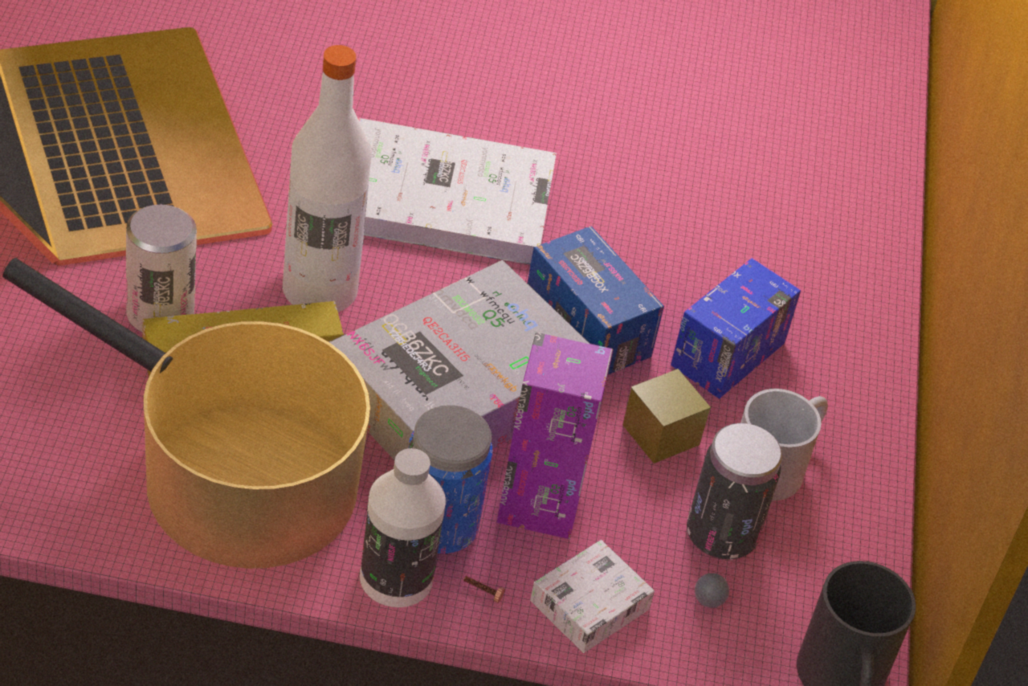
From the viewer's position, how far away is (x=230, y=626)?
3.076m

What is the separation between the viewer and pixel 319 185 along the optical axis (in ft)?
6.807

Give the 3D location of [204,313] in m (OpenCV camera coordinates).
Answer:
(-0.299, -0.028, 2.126)

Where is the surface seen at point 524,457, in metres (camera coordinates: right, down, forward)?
(0.010, 0.103, 1.970)

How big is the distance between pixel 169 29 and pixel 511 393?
673mm

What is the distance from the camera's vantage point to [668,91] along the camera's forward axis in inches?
98.81

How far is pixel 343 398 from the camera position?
6.676 ft

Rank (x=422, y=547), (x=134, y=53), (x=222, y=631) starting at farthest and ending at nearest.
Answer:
(x=222, y=631), (x=134, y=53), (x=422, y=547)

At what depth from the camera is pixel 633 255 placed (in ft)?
7.595

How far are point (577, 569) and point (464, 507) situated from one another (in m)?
0.118

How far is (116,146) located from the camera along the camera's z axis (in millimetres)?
2314

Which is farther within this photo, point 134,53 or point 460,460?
point 134,53

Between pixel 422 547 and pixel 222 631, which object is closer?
pixel 422 547

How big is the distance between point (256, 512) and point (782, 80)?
94.8 centimetres

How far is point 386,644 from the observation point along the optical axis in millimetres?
1951

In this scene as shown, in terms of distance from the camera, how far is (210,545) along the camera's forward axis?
195.3 centimetres

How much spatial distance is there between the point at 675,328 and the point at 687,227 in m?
0.155

